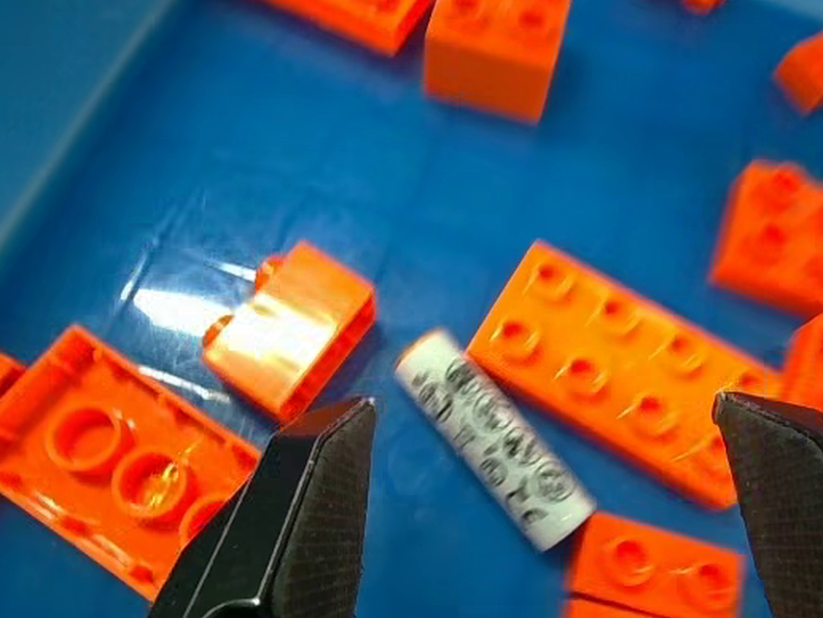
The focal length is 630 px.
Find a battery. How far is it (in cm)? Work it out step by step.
Position in the image: (494, 440)
Opposite edges: (415, 343), (571, 532)
Span in pixels = √((571 − 415)² + (532 − 343)²) = 245 px
True span ≈ 4.7 cm
Depth = focal length × true span ÷ span in pixels = 630 × 4.7 ÷ 245 = 12.1 cm
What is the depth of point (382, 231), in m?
0.142
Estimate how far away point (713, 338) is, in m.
0.142
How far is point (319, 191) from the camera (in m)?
0.144
